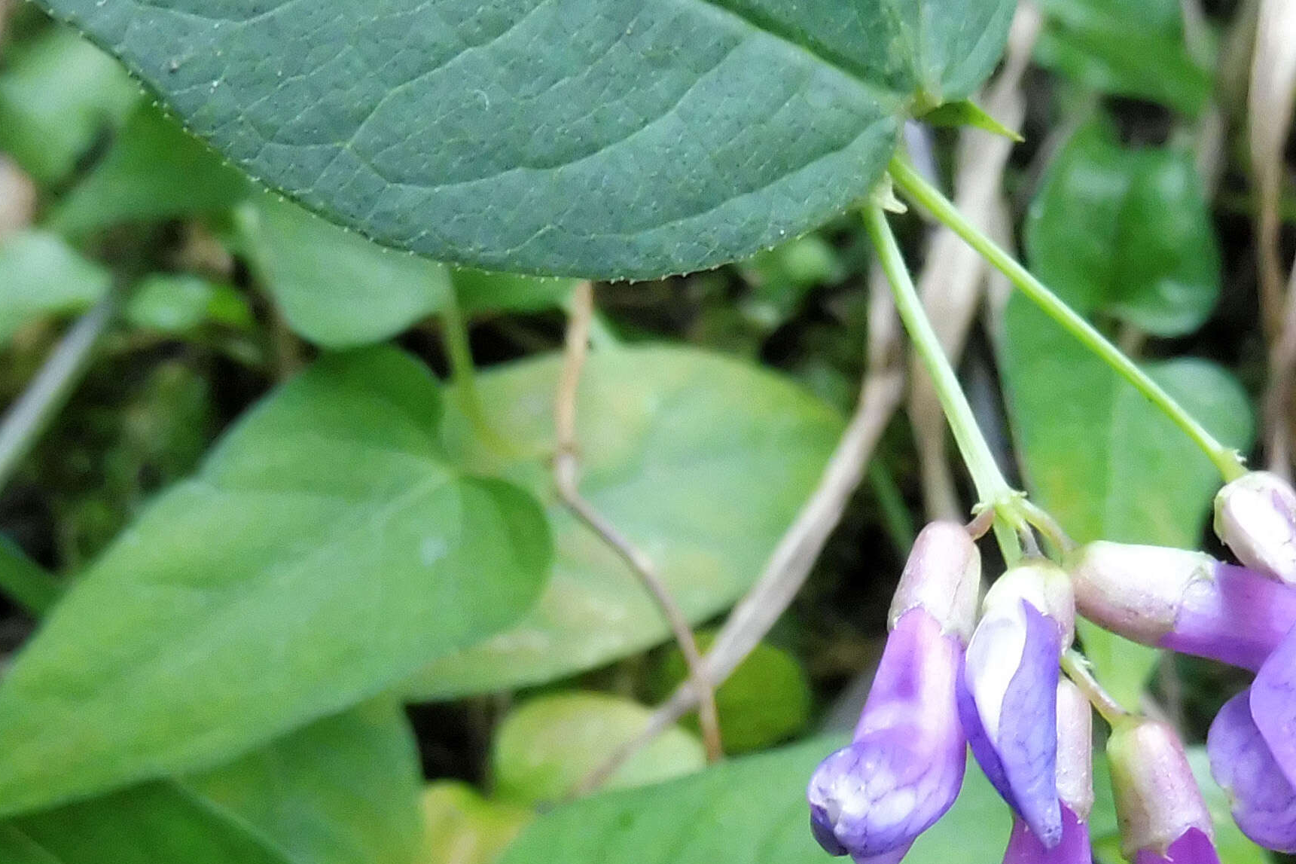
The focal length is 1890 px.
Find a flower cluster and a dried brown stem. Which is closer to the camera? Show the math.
Flower cluster: at (1155, 783), depth: about 10.0 cm
Dried brown stem: at (609, 532), depth: about 14.0 cm
Compare the depths: 10.0 < 14.0
Closer to the camera: flower cluster
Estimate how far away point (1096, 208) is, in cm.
14.6
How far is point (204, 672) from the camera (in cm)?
12.2
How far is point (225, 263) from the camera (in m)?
0.167
